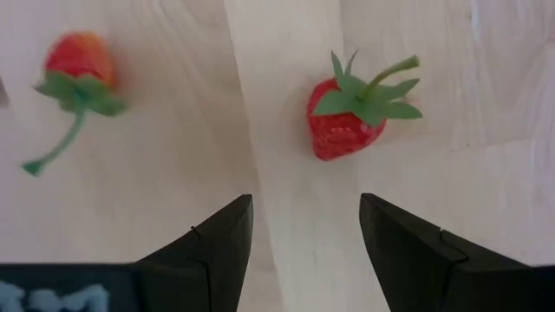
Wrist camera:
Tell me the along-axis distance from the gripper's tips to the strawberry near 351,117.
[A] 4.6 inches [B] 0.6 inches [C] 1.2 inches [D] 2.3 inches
B
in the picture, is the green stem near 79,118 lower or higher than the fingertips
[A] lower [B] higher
B
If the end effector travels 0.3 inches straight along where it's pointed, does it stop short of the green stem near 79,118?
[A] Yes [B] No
A
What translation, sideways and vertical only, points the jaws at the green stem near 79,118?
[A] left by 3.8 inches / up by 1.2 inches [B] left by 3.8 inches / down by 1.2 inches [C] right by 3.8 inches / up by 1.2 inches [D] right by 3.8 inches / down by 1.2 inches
A
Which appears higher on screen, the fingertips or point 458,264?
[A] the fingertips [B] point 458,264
A
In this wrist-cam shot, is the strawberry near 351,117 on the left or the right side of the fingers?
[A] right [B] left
A
